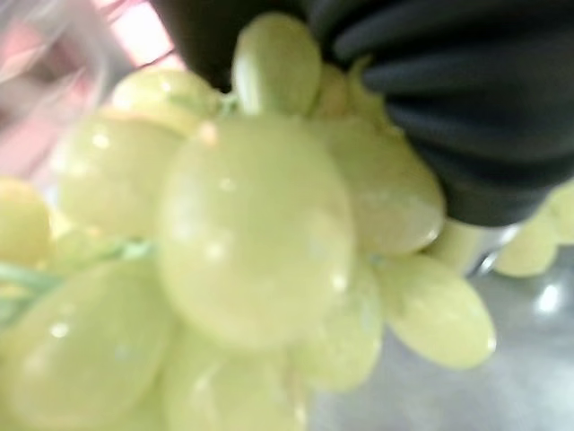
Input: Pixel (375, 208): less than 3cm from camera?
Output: No
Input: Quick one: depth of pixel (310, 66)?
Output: 6.8cm
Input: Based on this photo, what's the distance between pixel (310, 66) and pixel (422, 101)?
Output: 2.8cm
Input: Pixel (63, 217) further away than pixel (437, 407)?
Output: No
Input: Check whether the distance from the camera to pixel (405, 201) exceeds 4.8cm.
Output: Yes
